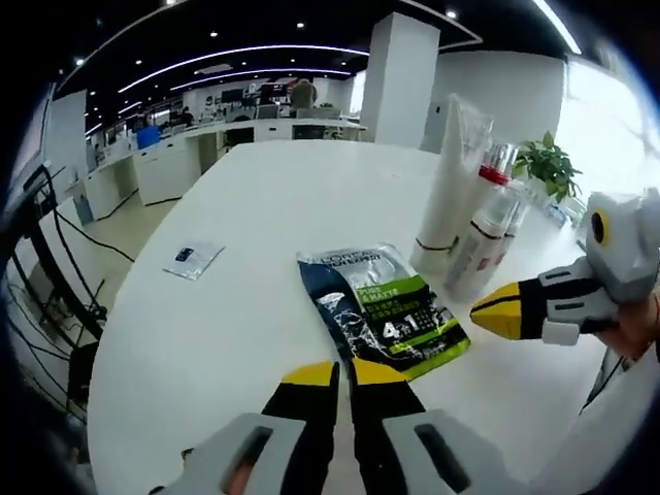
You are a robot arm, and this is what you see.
**What's the camera depth reading for the white table @ column 258, row 206? Measure in centimeters.**
31.4

**Distance of the white pillar @ column 399, row 77 from the lens? Measure in centimeters.**
176.5

**What's the depth to the point at column 405, row 94? Measure in centimeters.**
191.6

**Depth to the small flat packet @ column 193, row 258, please. Measure in centimeters.**
21.2

**How far from the camera would you say the white tube @ column 450, row 185 is? Measure in centimeters.**
16.7

**Say the depth of the point at column 162, row 207. Measure in centimeters.**
174.5

